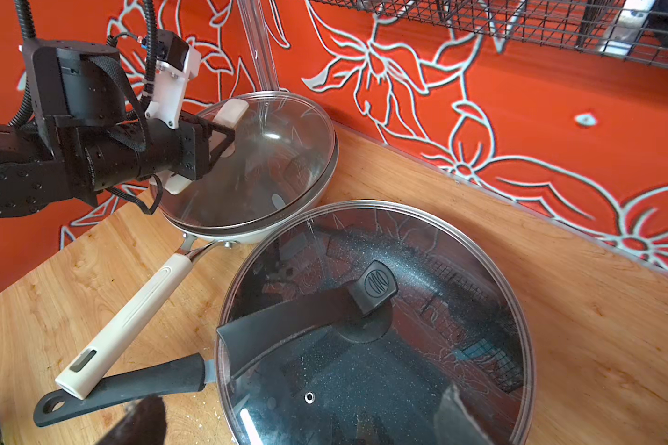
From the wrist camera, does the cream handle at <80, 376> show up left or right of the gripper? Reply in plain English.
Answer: Relative to my fingers, the cream handle at <80, 376> is on my left.
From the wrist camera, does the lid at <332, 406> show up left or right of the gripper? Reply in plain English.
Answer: Relative to my fingers, the lid at <332, 406> is on my right.
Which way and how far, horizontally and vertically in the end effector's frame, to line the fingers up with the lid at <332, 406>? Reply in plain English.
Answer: To center the lid at <332, 406> on the tool axis, the gripper moves 1.0in to the right and 6.5in down.
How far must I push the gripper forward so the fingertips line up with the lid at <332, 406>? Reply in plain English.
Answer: Along the tool axis, the lid at <332, 406> sits beyond the tool tip by 4.8in.
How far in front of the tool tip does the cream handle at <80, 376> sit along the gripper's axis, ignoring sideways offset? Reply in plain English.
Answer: Along the gripper's pointing direction, the cream handle at <80, 376> lies ahead of the fingertips by 5.9in.
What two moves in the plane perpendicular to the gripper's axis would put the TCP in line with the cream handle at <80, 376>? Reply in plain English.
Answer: Aligning the claw with the cream handle at <80, 376> in the gripper's frame takes 8.6in to the left and 6.6in down.
